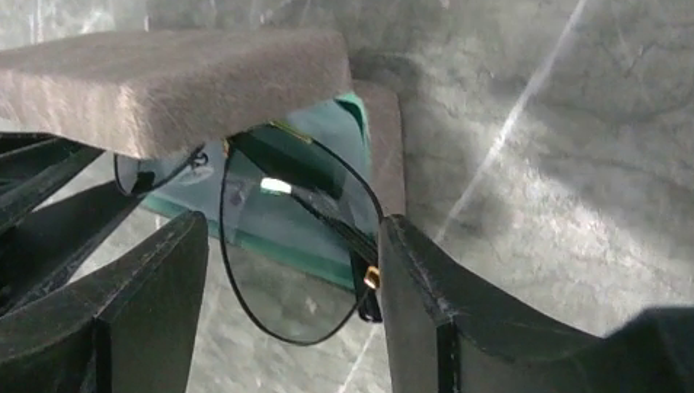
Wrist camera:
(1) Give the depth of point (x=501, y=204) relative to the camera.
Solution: Depth: 6.8 inches.
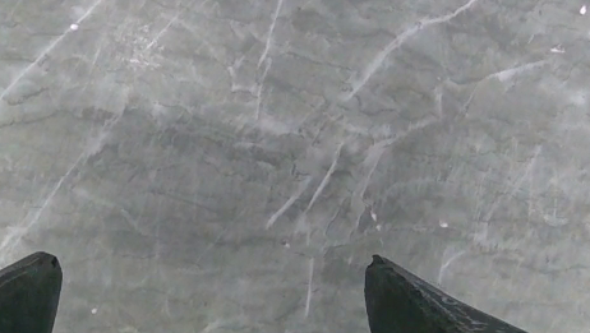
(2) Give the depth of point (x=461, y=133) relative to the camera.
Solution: Depth: 8.5 inches.
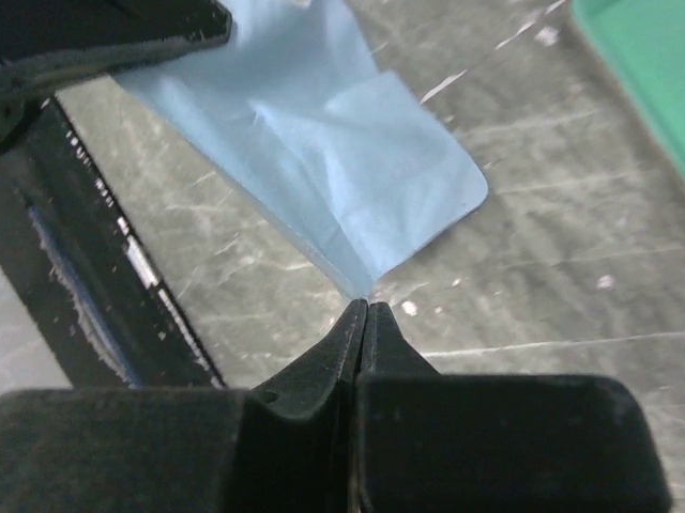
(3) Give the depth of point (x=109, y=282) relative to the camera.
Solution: Depth: 12.7 inches.
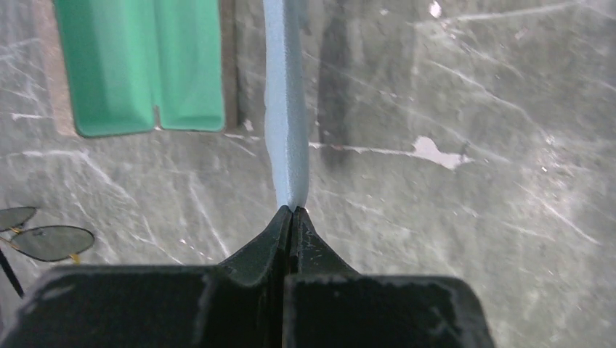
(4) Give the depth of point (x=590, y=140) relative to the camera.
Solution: Depth: 6.5 inches.
